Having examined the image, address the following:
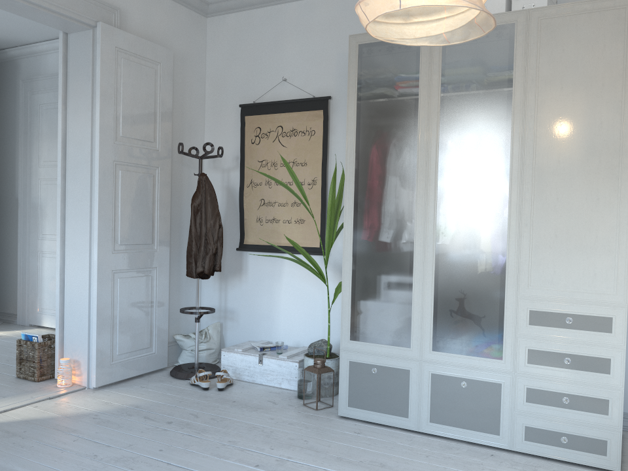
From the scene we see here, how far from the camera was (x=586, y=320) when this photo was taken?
8.90 feet

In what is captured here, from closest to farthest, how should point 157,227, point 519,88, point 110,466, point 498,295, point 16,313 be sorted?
point 110,466 < point 519,88 < point 157,227 < point 498,295 < point 16,313

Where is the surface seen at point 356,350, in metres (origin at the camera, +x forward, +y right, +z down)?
(3.27, 0.24, 0.65)

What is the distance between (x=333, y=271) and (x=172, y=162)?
1.48m

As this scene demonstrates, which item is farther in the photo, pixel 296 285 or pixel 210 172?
pixel 210 172

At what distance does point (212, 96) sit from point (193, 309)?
171 centimetres

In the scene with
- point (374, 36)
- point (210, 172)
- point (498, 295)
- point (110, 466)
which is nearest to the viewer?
point (374, 36)

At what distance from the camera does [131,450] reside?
2.77 meters

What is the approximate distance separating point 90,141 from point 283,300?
5.74 ft

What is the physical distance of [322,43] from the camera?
4196mm

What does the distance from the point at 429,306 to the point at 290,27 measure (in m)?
2.42

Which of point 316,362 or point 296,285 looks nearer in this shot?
point 316,362

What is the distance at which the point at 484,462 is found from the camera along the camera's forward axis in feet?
8.98

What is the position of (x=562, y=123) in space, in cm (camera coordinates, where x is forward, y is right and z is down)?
(276, 117, -53)

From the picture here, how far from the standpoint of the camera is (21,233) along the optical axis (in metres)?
5.88

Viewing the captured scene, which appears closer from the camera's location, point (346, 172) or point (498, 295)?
point (346, 172)

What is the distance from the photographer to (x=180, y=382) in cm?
396

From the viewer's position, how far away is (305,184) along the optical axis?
4233mm

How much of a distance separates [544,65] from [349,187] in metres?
1.16

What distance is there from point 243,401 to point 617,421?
2.05m

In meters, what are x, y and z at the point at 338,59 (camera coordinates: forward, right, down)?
(4.14, 0.17, -1.25)

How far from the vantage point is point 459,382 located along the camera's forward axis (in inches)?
118

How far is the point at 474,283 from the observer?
549 cm
